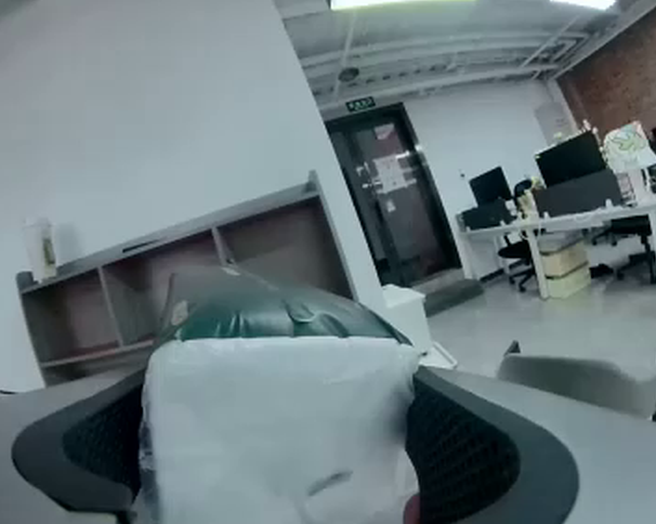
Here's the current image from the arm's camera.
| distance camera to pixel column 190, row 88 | 67.0 cm. |
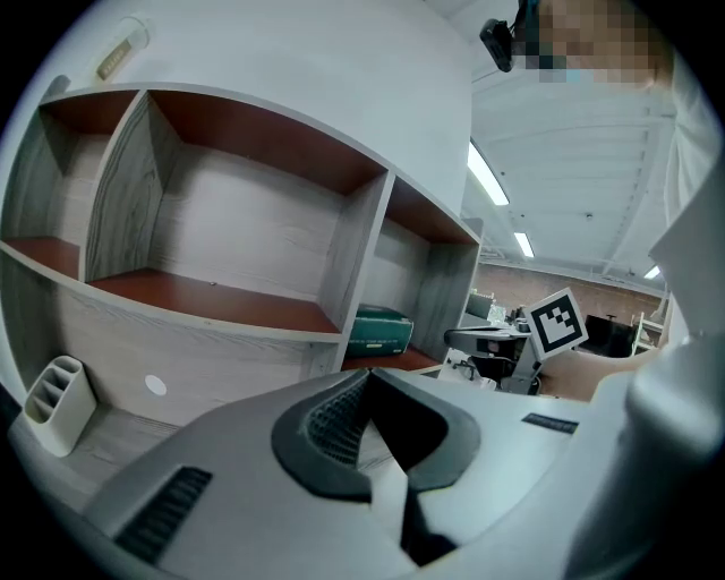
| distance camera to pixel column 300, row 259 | 27.8 cm. |
